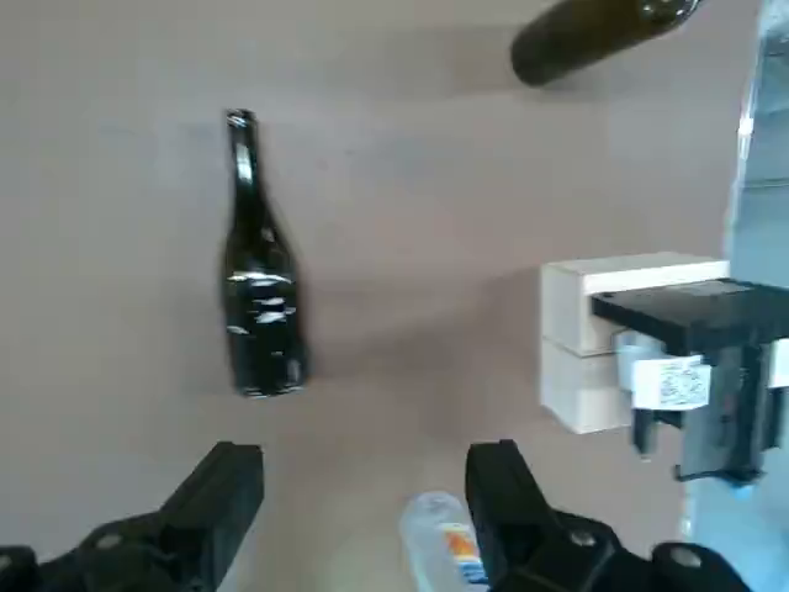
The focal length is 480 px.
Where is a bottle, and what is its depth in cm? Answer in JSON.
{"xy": [259, 290], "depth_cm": 47.9}
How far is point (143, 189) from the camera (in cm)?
50.9
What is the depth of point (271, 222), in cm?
49.5
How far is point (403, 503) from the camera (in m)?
0.66
